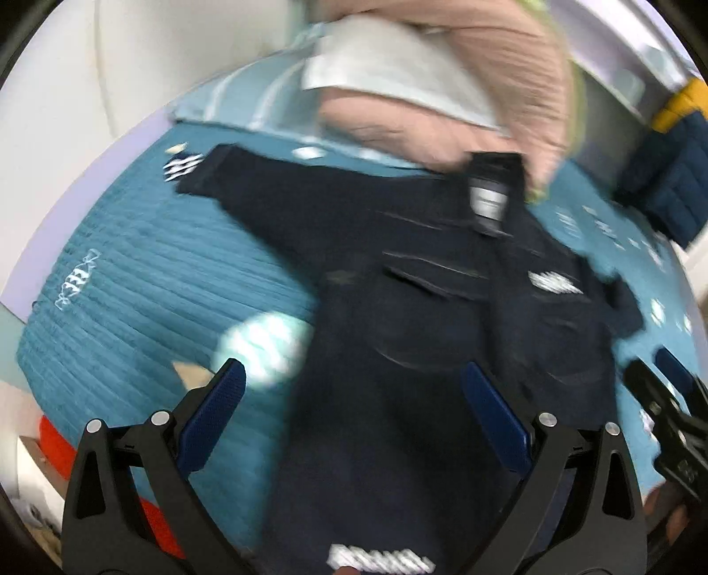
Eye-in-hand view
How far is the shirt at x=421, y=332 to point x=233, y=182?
Somewhere around 28.1 cm.
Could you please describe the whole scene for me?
A dark, long-sleeved garment with pale markings is spread out on a teal, quilted-looking bed cover. Pillows in pink, white and striped blue are piled at the far end, and a navy and yellow item lies off to the right. Black gripper fingers with blue pads reach in from the bottom of the view.
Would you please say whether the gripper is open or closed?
It is open.
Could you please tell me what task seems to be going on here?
The gripper seems to be handling or folding a dark garment laid out on a bed.
